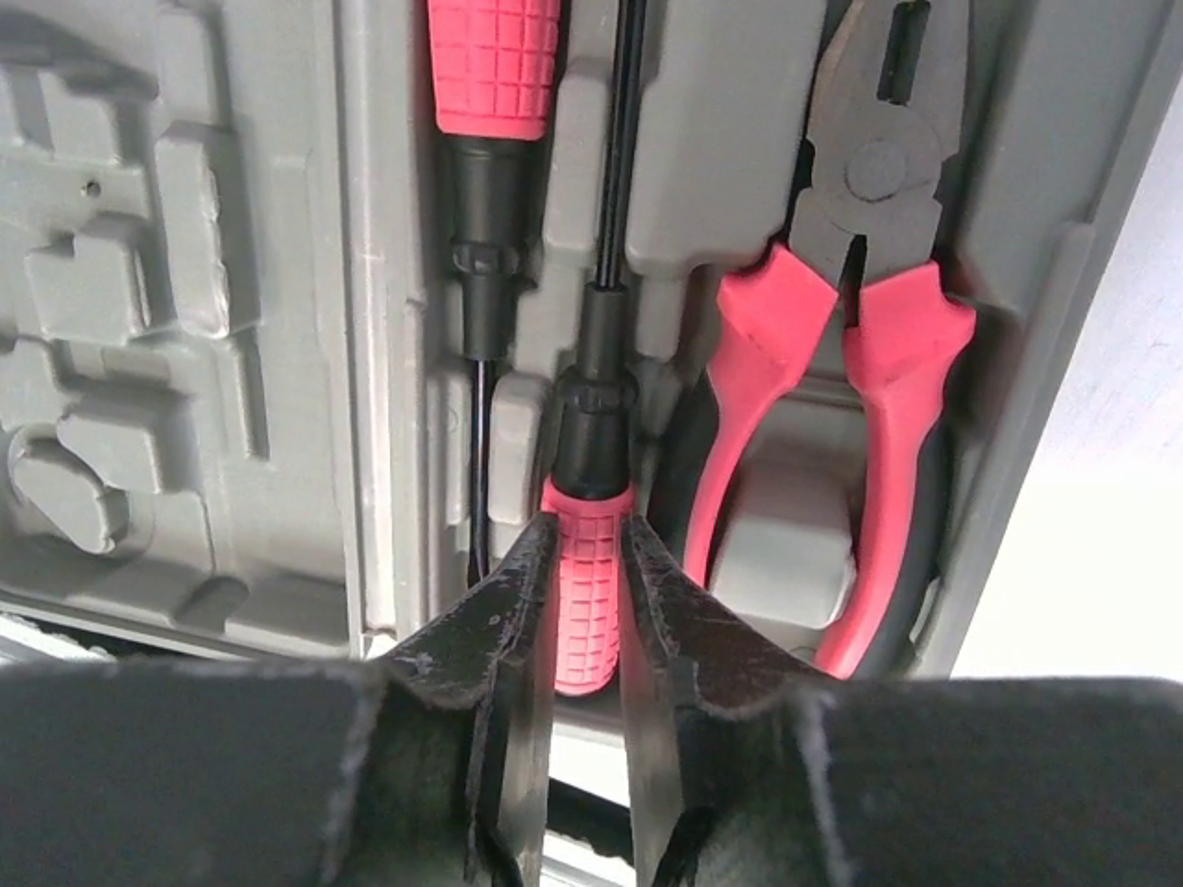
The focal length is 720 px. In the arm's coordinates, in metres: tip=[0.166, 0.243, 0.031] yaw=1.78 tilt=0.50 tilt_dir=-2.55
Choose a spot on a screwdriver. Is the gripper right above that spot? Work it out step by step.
Screwdriver: pixel (490, 45)
Spot straight below the gripper: (588, 524)
Offset right in the image: about -0.017 m
Offset up in the image: about 0.087 m
Image right, in the arm's axes = (cos(yaw), sin(yaw)) = (cos(1.78), sin(1.78)) = (-0.208, 0.978)
Image up, in the arm's axes = (-sin(yaw), cos(yaw)) = (-0.978, -0.208)
Move = offset right * image right + offset up * image up = -0.017 * (-0.208, 0.978) + 0.087 * (-0.978, -0.208) = (-0.082, -0.035) m
Target = tip + move = (0.166, 0.243) + (-0.082, -0.035) = (0.084, 0.208) m
Length of the move = sqrt((-0.082)^2 + (-0.035)^2) = 0.089 m
Lined up (within 0.02 m)? 0.089 >= 0.02, so no
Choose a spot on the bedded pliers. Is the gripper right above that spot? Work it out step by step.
Bedded pliers: pixel (890, 87)
Spot straight below the gripper: (588, 524)
Offset right in the image: about 0.047 m
Offset up in the image: about 0.082 m
Image right, in the arm's axes = (cos(yaw), sin(yaw)) = (cos(1.78), sin(1.78)) = (-0.208, 0.978)
Image up, in the arm's axes = (-sin(yaw), cos(yaw)) = (-0.978, -0.208)
Move = offset right * image right + offset up * image up = 0.047 * (-0.208, 0.978) + 0.082 * (-0.978, -0.208) = (-0.090, 0.029) m
Target = tip + move = (0.166, 0.243) + (-0.090, 0.029) = (0.076, 0.272) m
Length of the move = sqrt((-0.090)^2 + 0.029^2) = 0.095 m
Lined up (within 0.02 m)? 0.095 >= 0.02, so no
